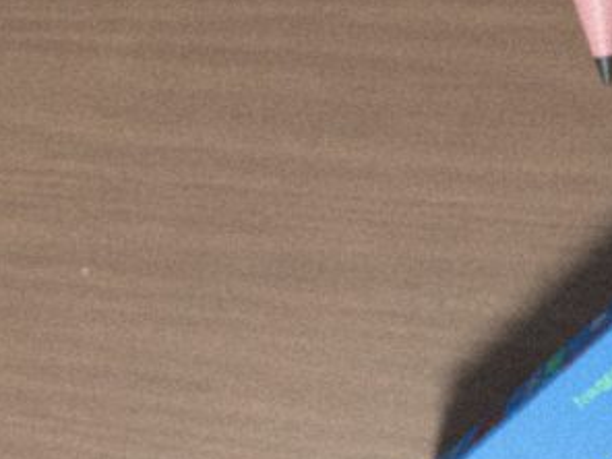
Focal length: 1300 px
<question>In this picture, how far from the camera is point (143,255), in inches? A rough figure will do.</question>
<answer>11 in</answer>
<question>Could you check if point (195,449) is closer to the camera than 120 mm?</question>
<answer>no</answer>
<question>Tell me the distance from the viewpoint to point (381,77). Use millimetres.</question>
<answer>262 mm</answer>
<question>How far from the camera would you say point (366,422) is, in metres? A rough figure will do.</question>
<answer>0.27 m</answer>
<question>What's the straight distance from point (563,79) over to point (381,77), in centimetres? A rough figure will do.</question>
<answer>3 cm</answer>
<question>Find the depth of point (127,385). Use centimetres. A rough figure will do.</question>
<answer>29 cm</answer>
